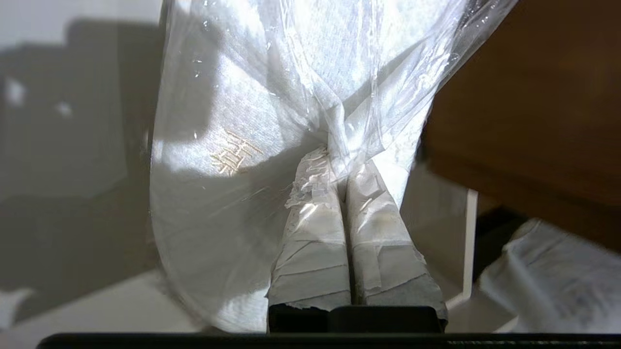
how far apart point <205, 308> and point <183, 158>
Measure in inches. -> 3.4
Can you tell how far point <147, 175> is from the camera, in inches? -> 6.1
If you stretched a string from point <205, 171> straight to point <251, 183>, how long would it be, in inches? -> 0.9
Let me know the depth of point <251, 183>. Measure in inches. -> 6.4
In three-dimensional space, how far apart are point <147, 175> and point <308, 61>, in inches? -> 3.8
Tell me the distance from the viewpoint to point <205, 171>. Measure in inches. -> 6.1
